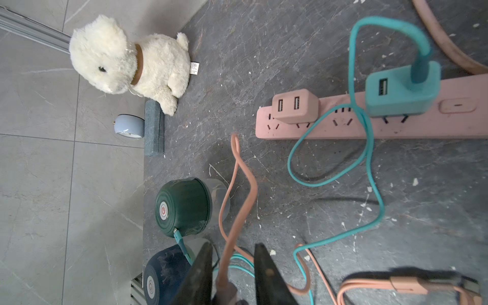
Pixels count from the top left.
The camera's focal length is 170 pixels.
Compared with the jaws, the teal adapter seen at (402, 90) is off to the right.
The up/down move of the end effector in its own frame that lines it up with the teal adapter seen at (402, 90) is 7 centimeters up.
